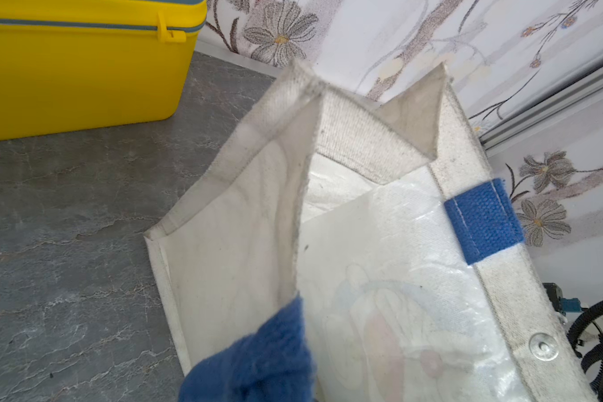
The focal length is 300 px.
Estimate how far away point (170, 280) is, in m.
0.250
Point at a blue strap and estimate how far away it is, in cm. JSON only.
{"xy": [480, 235], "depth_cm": 17.5}
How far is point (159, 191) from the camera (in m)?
0.281
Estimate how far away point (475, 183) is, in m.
0.173
